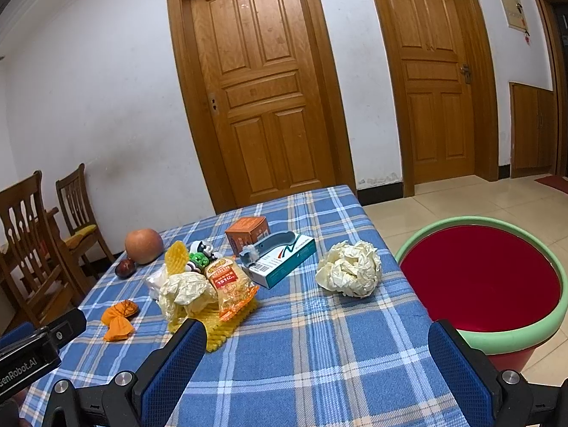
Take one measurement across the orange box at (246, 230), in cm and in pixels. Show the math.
Actual size ≈ 6.3 cm
Edge pixels: (229, 243), (265, 218)
Size in pixels = √((265 − 229)² + (243 − 218)²) = 44 px
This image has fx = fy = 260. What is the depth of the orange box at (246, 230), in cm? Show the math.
Distance = focal length × actual size ÷ size in pixels = 260 × 6.3 ÷ 44 = 37.2 cm
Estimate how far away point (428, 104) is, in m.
1.74
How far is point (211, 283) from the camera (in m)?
0.27
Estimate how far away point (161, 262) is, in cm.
41.2
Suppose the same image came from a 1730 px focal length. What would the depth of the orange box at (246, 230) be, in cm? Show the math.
Distance = focal length × actual size ÷ size in pixels = 1730 × 6.3 ÷ 44 = 247.7 cm
